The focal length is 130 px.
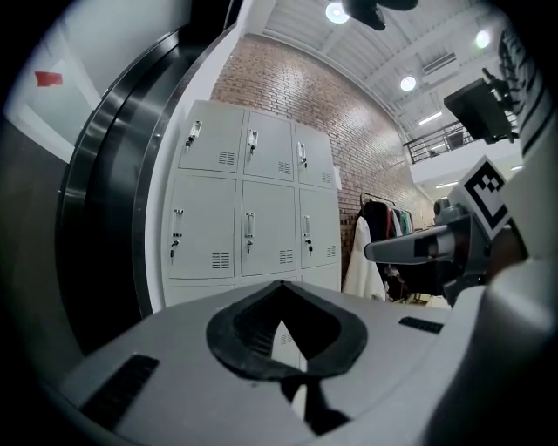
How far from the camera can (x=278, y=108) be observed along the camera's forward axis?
3.981 feet

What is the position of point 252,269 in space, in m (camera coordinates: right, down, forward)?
(-0.116, 0.206, 0.533)

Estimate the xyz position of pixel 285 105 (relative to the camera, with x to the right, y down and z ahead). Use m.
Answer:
(0.068, -1.369, 1.262)

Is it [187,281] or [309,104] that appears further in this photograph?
[309,104]

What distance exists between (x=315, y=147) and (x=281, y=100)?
1.098 metres

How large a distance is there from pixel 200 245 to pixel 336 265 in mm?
717

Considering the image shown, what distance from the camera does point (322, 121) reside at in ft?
4.941

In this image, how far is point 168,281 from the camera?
15.41 inches

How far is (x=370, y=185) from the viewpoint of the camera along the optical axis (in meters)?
1.834

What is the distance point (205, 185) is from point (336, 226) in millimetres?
730

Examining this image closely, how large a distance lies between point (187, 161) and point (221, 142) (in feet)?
0.592

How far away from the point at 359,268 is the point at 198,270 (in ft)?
3.965

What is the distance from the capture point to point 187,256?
1.433ft

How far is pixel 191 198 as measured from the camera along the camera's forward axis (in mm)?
465

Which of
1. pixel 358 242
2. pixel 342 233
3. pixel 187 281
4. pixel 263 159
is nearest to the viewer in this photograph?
pixel 187 281

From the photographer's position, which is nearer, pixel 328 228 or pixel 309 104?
pixel 328 228

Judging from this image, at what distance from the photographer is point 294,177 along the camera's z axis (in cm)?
67.5

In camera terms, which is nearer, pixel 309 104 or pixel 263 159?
pixel 263 159

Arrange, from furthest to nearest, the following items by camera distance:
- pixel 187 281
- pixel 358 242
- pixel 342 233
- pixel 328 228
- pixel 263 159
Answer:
pixel 342 233 > pixel 358 242 > pixel 328 228 > pixel 263 159 > pixel 187 281

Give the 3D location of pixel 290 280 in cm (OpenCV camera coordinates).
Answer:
(5.2, 28.4, 59.8)

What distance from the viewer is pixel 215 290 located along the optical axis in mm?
461

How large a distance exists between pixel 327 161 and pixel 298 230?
1.704ft

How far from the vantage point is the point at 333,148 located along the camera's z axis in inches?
60.01
